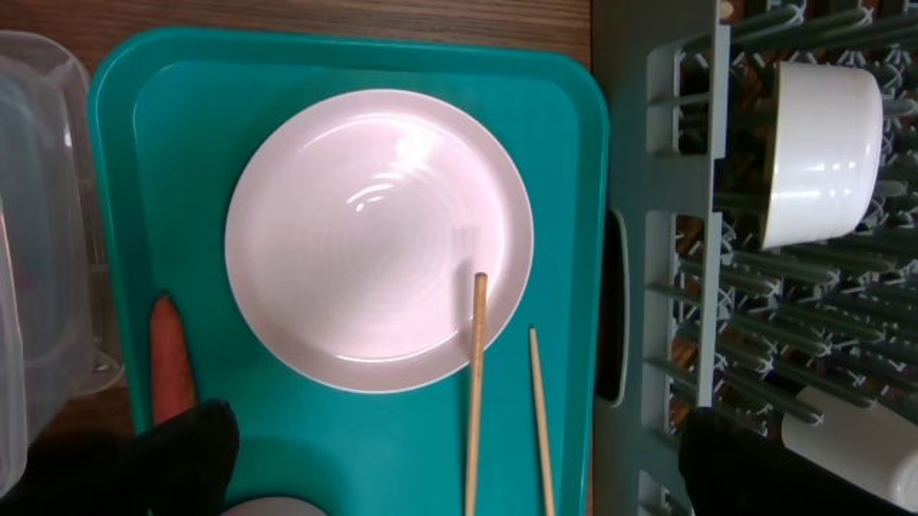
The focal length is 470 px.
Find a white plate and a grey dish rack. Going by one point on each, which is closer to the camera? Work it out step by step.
White plate: at (380, 202), depth ≈ 29.5 cm
Grey dish rack: at (753, 323), depth ≈ 37.6 cm
Compare the depths: 29.5 < 37.6
Answer: white plate
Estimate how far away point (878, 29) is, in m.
0.349
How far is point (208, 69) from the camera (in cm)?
25.6
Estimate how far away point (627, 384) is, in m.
0.336
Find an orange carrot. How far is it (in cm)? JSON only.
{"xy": [174, 381], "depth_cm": 26.5}
